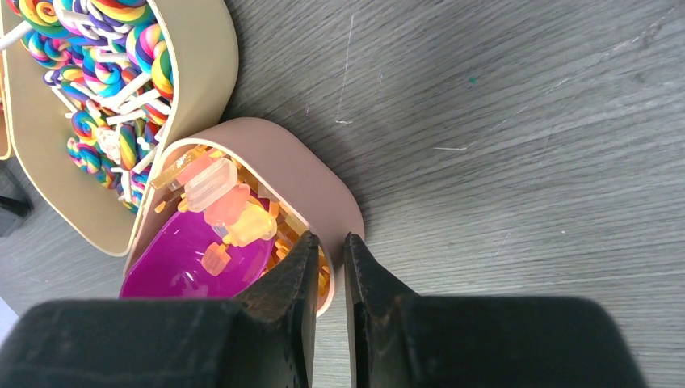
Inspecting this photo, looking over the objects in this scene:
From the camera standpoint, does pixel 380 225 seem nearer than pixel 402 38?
No

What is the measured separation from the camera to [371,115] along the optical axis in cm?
15.0

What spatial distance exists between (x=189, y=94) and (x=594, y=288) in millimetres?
182

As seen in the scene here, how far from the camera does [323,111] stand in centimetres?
15.9

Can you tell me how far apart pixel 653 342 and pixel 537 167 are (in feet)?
0.292

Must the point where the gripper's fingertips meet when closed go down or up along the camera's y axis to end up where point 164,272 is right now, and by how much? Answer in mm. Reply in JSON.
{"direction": "down", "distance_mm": 22}

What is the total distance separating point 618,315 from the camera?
142 millimetres

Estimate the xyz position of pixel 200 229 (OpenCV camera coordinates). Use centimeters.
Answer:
(-7.1, 1.6, 18.1)

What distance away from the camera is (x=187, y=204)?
0.175 meters

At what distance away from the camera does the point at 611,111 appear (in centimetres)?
11.2

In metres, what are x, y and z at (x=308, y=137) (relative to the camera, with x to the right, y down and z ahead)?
(-0.014, -0.030, 0.169)

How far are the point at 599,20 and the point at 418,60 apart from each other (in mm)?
55

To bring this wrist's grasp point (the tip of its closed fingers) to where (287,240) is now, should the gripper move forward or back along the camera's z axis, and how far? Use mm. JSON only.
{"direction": "forward", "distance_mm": 20}

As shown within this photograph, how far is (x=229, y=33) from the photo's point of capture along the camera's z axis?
14.9cm

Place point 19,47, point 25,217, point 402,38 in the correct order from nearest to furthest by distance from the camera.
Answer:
1. point 402,38
2. point 19,47
3. point 25,217

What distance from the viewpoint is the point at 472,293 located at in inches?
6.65

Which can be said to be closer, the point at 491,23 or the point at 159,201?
the point at 491,23

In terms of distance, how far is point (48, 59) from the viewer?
0.177 meters

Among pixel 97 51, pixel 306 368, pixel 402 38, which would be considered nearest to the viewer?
pixel 306 368

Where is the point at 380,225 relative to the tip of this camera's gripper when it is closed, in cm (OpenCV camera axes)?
(2.4, -0.5, 2.6)

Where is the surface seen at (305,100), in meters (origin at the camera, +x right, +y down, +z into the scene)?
(-0.015, -0.045, 0.161)

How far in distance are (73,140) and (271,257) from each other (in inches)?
7.20

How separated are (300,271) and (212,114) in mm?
102

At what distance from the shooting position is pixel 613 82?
109mm

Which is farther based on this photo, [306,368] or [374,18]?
[374,18]

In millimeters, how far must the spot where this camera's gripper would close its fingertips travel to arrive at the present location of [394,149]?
48

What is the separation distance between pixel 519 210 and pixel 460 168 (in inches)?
1.13
